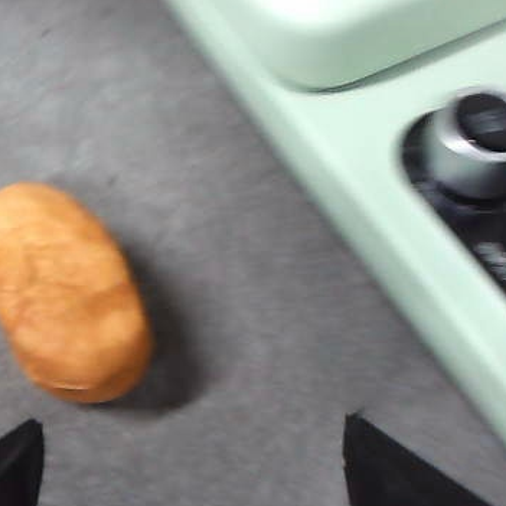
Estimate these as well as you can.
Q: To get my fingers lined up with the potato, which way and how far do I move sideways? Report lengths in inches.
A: Left: 1.8 inches.
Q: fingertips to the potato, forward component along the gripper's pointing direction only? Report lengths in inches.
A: Approximately 4.0 inches.
